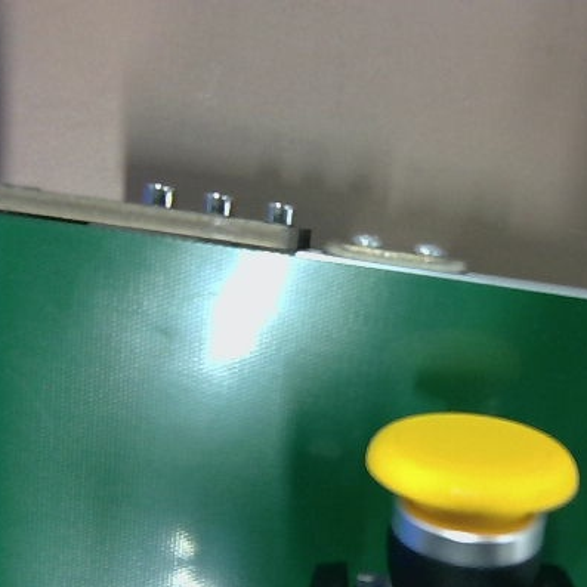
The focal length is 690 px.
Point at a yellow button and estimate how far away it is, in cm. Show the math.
Pixel: (469, 472)
Edges: (367, 463), (576, 482)
Apparent size = √((576 - 367)² + (482 - 463)²) = 210 px
True size ≈ 4.1 cm
Distance = focal length × true size / apparent size = 690 × 4.1 / 210 = 13.5 cm
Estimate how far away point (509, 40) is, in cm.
21.0
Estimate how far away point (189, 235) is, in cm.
15.6
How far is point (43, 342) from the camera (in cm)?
16.2
